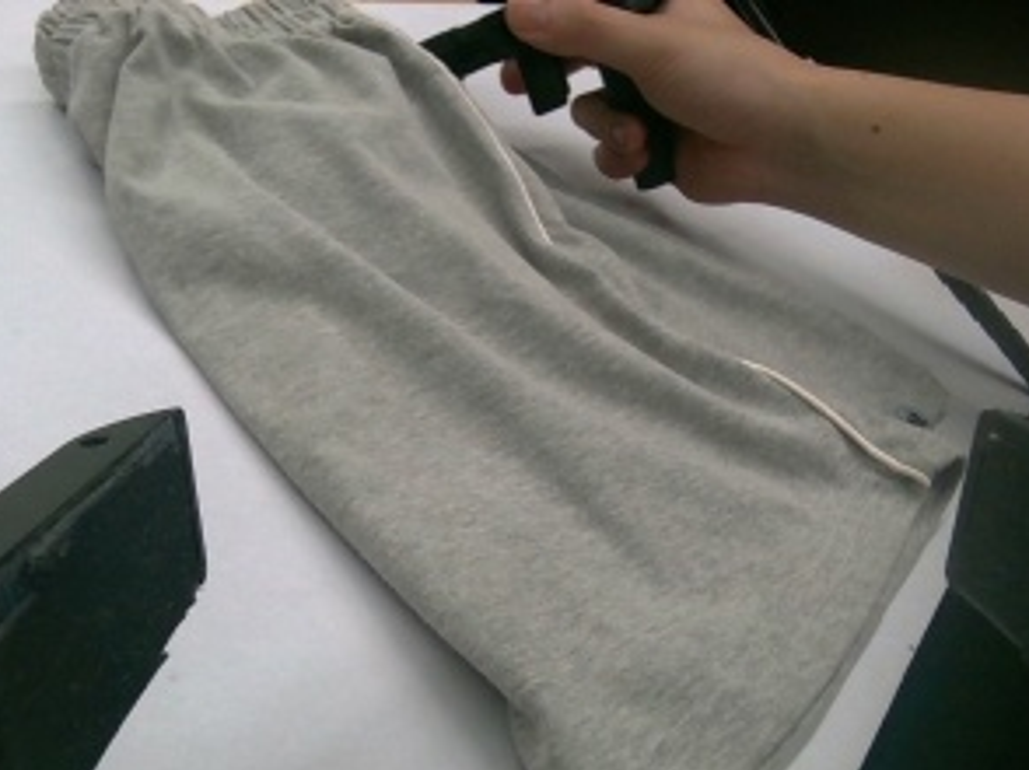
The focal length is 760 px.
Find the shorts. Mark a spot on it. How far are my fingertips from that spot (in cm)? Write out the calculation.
Where the fingertips would meet: at (561, 433), depth ≈ 11.2 cm
Shorts: at (505, 404), depth ≈ 24.9 cm
Forward = object depth − fingertip depth = 24.9 − 11.2 = 13.7 cm
Right of the fingertips ≈ -0.6 cm
Down from the fingertips ≈ -0.7 cm
Total distance = √(forward² + right² + down²) = √(13.7² + (-0.6)² + (-0.7)²) = 13.7 cm
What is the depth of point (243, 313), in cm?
25.1
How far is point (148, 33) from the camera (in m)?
0.30
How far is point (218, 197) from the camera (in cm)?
26.9
